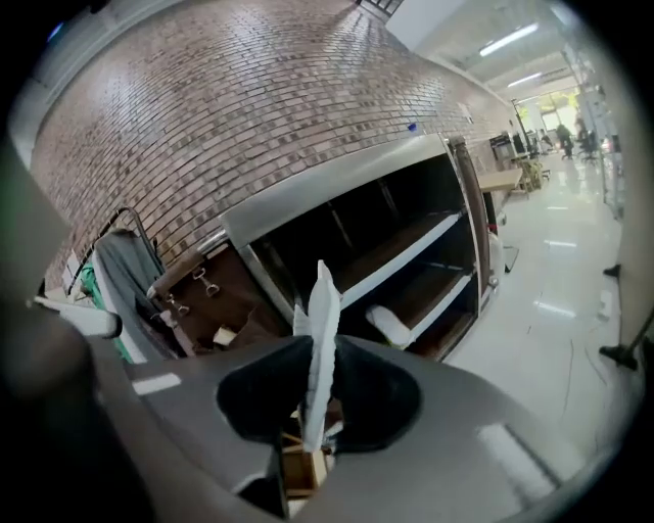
Tell me how far into the scene the spot at pixel 205,222 sits, measured from the camera. (in metres) 0.681 m
Tell me how far into the scene the shelf at 410,244 sits, measured from the camera. (in metres) 0.470 m
Tell me how far into the scene the spot at pixel 450,234 sits, measured from the camera. (in metres) 0.627 m
Tell me how far into the scene the spot at pixel 293,168 sits, measured from the camera. (in metres) 0.773 m
Tell me how far into the scene the spot at pixel 453,268 sits, measured from the camera. (in metres) 0.672 m
